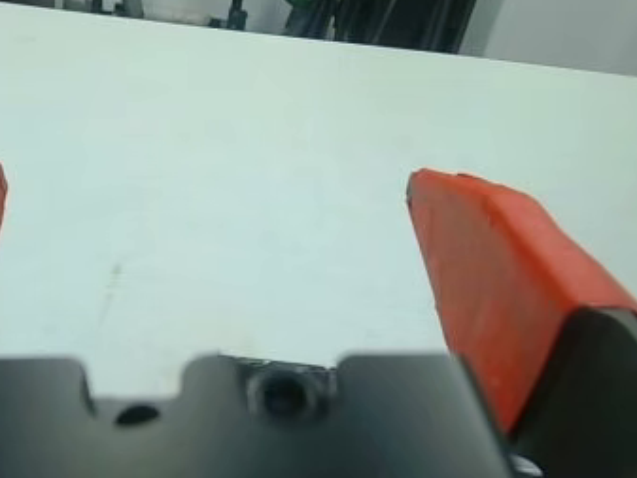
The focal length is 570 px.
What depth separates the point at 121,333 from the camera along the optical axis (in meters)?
0.186

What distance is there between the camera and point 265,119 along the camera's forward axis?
0.403 meters

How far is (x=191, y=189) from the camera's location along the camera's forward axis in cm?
28.9

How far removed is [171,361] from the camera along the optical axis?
18.1 centimetres

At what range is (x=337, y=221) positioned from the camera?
29.7 cm

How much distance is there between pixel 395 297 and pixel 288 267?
4.7cm

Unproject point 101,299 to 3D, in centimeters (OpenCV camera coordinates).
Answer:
(-7.9, 2.2, 19.8)

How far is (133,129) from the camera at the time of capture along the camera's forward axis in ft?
1.109

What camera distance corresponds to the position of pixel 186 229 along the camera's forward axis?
25.4 centimetres

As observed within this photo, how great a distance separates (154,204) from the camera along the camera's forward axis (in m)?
0.267

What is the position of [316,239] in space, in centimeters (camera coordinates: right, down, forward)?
(-0.1, 0.0, 27.7)

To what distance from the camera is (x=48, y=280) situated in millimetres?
198

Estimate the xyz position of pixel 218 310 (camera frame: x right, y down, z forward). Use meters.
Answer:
(-0.037, 0.027, 0.211)
